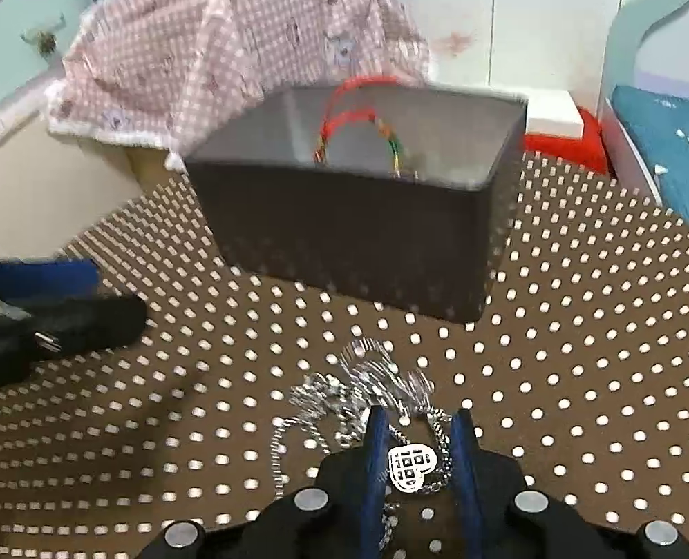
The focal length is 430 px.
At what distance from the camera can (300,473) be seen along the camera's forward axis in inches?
5.47

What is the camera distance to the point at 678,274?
0.170 metres

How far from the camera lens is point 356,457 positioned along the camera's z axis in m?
0.092

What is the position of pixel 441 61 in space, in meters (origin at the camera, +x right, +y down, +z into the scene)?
(0.292, -0.729, 1.259)

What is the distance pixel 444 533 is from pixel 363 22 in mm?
1098

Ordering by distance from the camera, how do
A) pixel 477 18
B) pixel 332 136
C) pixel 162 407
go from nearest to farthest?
pixel 162 407
pixel 332 136
pixel 477 18

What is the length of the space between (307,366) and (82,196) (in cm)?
95.7

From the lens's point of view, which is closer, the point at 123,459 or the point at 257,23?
the point at 123,459

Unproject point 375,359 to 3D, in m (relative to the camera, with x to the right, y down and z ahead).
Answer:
(0.012, 0.032, 0.169)

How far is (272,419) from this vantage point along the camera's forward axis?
6.19 inches

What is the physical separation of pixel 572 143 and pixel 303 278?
1.064 m

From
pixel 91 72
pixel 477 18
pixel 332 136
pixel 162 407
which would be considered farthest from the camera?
pixel 477 18

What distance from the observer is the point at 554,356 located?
0.154 meters

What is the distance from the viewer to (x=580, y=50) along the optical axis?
1.063m

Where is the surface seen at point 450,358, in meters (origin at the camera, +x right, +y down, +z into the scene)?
(0.042, 0.031, 0.163)

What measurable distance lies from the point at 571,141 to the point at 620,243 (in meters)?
0.982

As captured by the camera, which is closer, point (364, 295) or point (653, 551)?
point (653, 551)

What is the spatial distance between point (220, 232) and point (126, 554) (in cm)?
15.5

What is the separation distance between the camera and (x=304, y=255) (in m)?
0.191

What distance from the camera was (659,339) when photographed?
14.8cm

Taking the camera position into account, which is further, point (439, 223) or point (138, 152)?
point (138, 152)

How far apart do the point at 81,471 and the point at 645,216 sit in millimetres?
328

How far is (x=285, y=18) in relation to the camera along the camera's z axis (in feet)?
2.501
